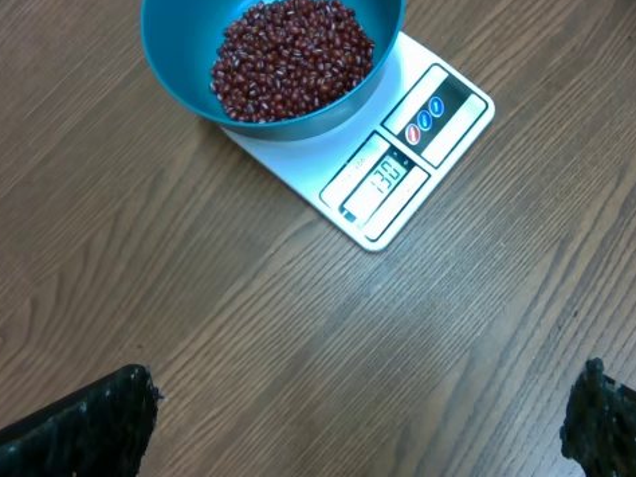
The lateral move that lines the hand up with the blue bowl at pixel (185,19) is 13 centimetres left.
The TCP, moving up or down in the tool frame to center on the blue bowl at pixel (185,19), needs to go 8 centimetres up.
Projected onto the approach axis, the distance from the fingertips to the white scale at pixel (364,169) comes to 24 centimetres.
From the viewpoint of this photo, the blue bowl at pixel (185,19) is 30 centimetres away.
